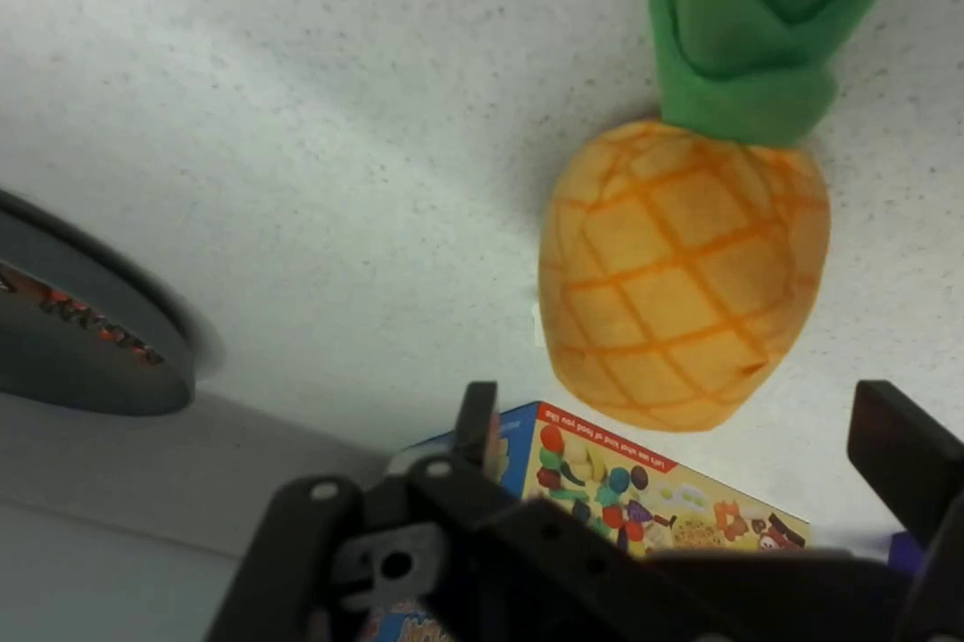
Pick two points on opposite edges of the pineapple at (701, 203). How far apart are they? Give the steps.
Real span ≈ 7.5 cm
Endpoints: (560, 177), (830, 227)
Span in pixels = √((830 - 560)² + (227 - 177)²) = 275 px
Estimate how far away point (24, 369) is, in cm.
41.0
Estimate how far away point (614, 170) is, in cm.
16.9
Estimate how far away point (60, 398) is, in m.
0.438
